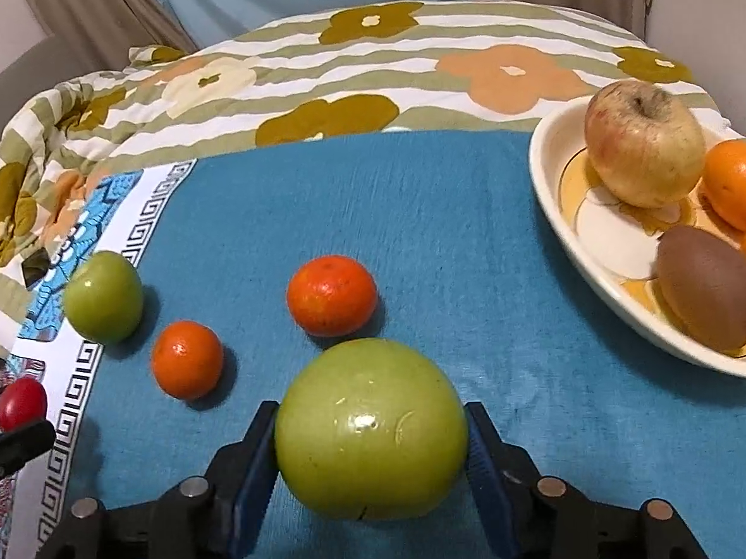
[INFO] the large green apple at (370, 436) width, estimated: 51 millimeters
[INFO] sensor-to-plate at (609, 237) distance: 171 millimeters
